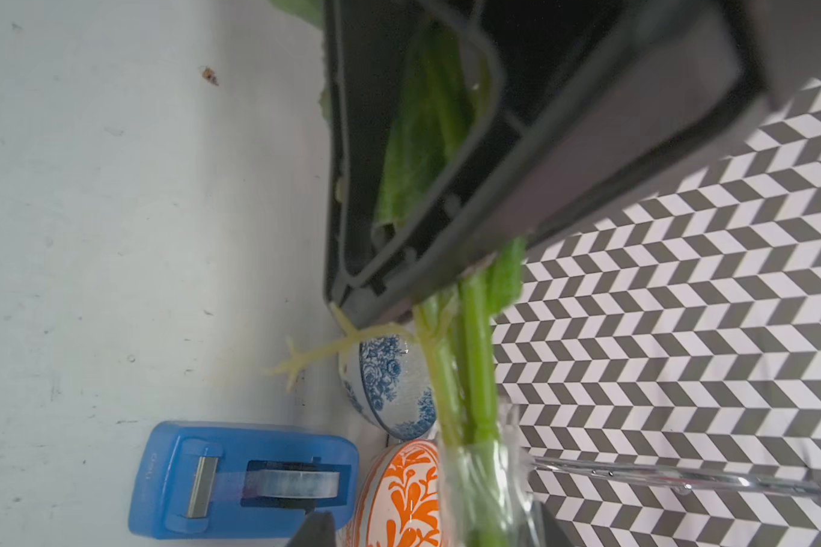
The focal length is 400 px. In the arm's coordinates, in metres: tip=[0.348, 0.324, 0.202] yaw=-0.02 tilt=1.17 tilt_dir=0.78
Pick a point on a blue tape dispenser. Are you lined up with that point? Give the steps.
Blue tape dispenser: at (231, 481)
Spot straight below the gripper: (71, 469)
Error right in the image ≈ 0.061 m
Error up in the image ≈ -0.009 m
Image right, in the arm's axes = (cos(yaw), sin(yaw)) = (cos(-0.02), sin(-0.02)) = (1.000, -0.020)
Image up, in the arm's axes = (-sin(yaw), cos(yaw)) = (0.020, 1.000)
Move = error right · image right + error up · image up = 0.061 · (1.000, -0.020) + (-0.009) · (0.020, 1.000) = (0.061, -0.010) m
Target = tip + move = (0.348, 0.324) + (0.061, -0.010) = (0.409, 0.314) m
Distance to move = √(0.061² + (-0.010)²) = 0.062 m
Lined up (within 0.02 m)? 0.062 ≥ 0.02, so no
